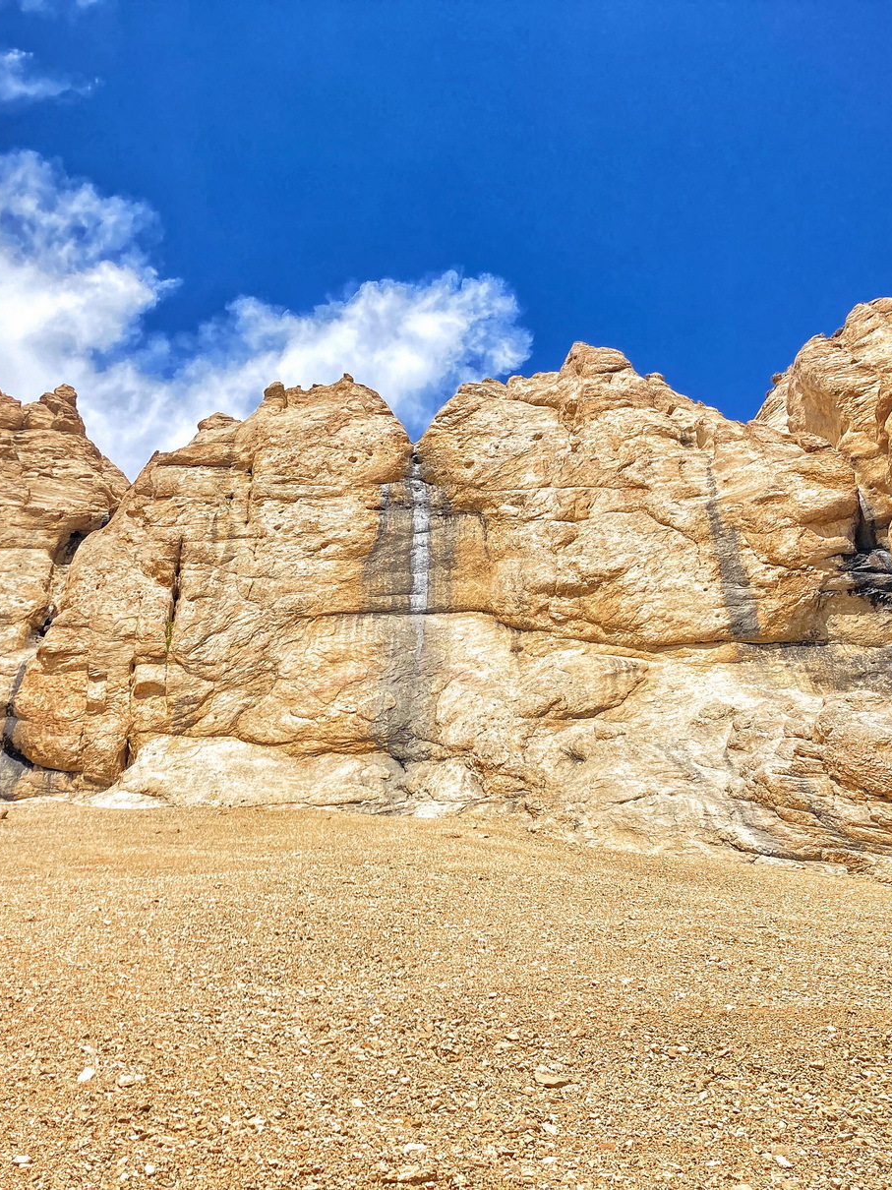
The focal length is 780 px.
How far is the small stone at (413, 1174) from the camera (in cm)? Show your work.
Edges: (382, 1176), (437, 1176)
Real size ≈ 28.8 cm
Apparent size = 437 - 382 = 55 px
Depth = focal length · real size / apparent size = 780 · 28.8 / 55 = 408.4 cm
